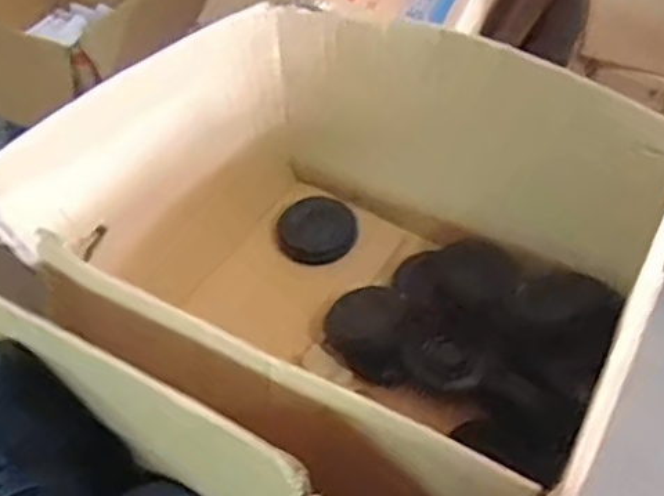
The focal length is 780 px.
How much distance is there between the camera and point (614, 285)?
105.9cm

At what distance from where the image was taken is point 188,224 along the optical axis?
115.6cm

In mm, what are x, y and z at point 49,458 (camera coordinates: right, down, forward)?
(-297, 221, 821)

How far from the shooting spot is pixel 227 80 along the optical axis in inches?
43.34

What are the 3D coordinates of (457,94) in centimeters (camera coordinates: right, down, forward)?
(16.1, -19.6, 101.8)

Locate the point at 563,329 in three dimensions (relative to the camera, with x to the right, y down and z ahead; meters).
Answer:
(0.310, 0.109, 1.033)

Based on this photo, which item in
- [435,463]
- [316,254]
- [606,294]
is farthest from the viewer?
[316,254]

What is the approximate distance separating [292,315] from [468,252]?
0.900ft

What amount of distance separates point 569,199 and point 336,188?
376 mm

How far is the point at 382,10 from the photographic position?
1.168 m

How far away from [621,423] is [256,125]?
0.839 metres

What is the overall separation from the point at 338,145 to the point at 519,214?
0.924 feet

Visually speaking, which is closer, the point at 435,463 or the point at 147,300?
the point at 435,463

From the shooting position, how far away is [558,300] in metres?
1.067

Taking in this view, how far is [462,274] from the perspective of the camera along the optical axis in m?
1.118

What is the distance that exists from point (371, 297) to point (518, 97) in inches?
13.40

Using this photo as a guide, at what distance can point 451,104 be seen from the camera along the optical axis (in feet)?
3.386

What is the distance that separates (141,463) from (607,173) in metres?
0.649

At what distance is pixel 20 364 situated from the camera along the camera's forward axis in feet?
2.642

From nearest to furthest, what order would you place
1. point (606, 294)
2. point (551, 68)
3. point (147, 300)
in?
point (147, 300), point (551, 68), point (606, 294)

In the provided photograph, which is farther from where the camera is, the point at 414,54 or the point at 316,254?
the point at 316,254

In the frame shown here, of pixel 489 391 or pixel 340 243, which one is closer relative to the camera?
pixel 489 391

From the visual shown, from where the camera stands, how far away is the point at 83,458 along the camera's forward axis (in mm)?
844
